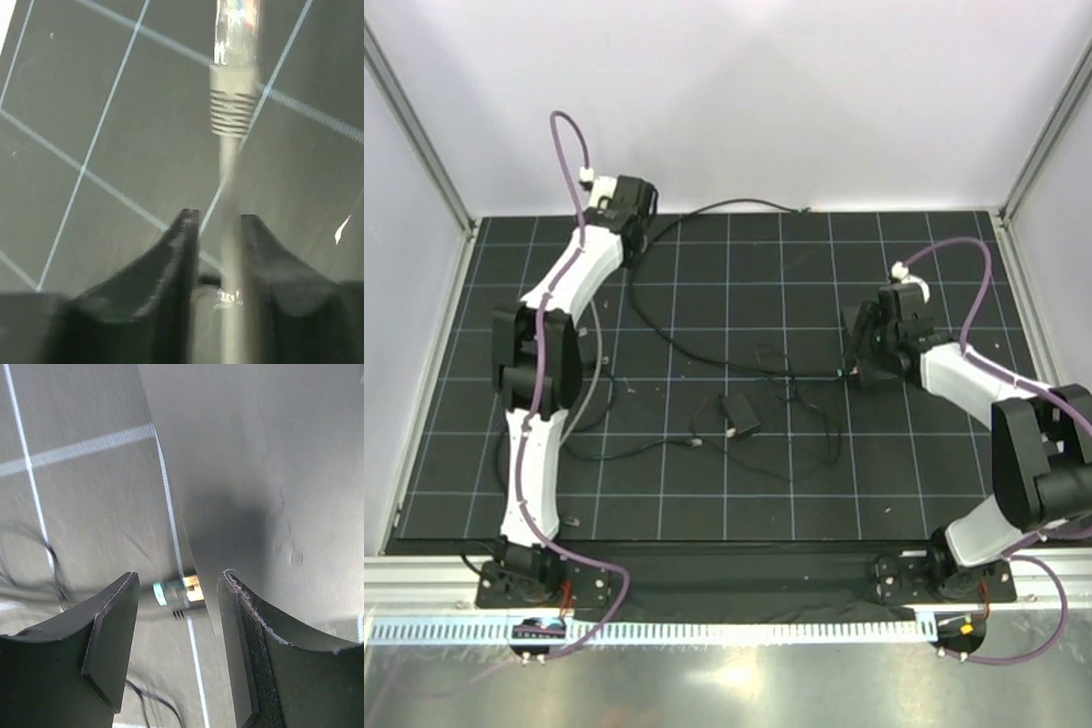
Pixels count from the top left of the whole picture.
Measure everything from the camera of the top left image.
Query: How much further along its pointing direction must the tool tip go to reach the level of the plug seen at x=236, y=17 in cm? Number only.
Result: 4.5
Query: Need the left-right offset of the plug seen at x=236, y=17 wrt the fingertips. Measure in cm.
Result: right 0.6
